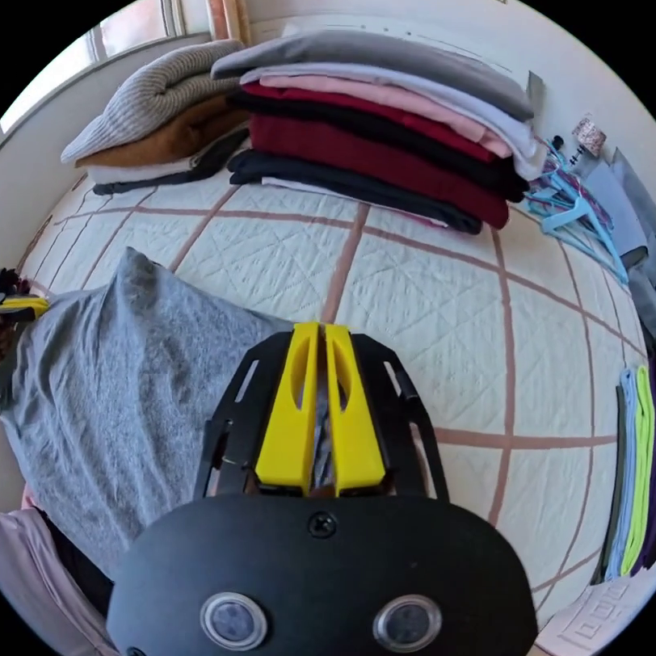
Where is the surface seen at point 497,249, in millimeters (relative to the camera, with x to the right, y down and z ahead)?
(238, -119, 264)

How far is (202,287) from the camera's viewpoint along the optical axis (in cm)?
22.6

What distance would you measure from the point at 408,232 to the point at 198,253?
0.845 ft

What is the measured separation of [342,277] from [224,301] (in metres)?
0.12

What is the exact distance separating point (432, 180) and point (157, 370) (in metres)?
0.33

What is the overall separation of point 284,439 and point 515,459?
24.1 cm

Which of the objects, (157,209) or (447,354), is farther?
(157,209)

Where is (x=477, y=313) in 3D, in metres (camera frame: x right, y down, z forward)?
(0.162, -0.020, 0.219)

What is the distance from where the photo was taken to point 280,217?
10.57 inches

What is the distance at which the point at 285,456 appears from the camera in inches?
2.38

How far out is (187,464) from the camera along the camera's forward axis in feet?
0.47

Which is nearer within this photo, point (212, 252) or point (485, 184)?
point (485, 184)

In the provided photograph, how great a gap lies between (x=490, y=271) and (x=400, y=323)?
6.26 inches

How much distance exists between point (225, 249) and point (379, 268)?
17.7cm

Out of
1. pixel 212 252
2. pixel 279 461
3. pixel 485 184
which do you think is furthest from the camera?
pixel 212 252

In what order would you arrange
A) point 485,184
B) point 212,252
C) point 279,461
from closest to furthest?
point 279,461, point 485,184, point 212,252

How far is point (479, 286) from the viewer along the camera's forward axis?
0.23 metres

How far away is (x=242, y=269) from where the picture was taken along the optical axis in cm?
23.5

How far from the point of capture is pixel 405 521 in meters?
0.04

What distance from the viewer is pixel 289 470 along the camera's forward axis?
0.06 metres

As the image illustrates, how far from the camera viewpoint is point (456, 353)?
0.656 feet

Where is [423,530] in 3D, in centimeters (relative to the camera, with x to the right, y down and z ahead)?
(2.3, 4.7, 3.7)

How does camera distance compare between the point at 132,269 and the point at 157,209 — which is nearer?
the point at 132,269
